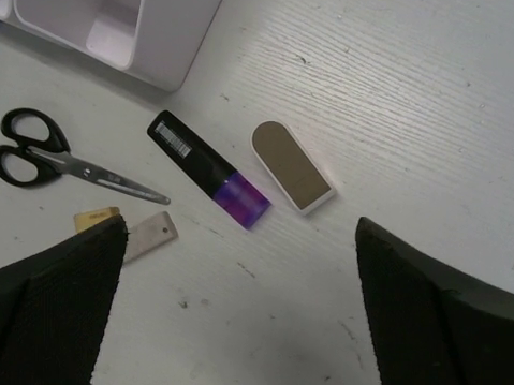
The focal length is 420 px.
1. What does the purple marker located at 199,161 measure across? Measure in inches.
About 1.0 in
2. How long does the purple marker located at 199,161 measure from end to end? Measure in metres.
About 0.106 m
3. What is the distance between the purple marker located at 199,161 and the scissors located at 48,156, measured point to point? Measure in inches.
About 5.2 in
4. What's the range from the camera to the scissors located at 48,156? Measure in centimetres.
About 33.6 cm
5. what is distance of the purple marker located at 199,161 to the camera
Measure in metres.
About 0.297 m
